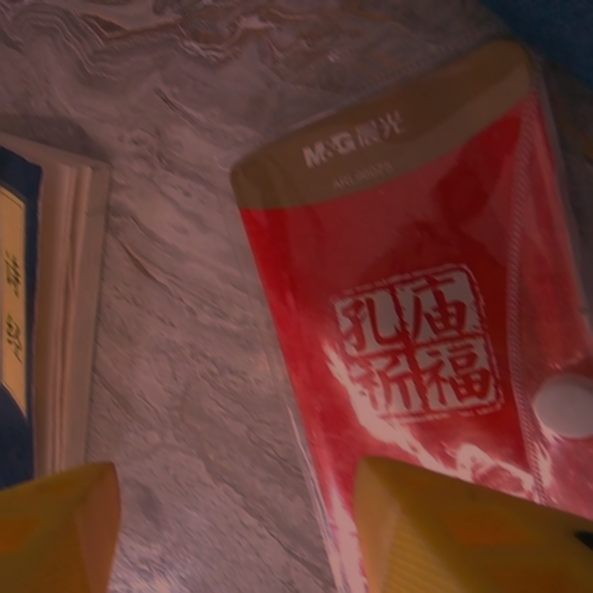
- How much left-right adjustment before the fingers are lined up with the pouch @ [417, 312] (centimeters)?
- right: 4 centimetres
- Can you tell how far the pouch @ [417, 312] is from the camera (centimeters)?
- 12 centimetres
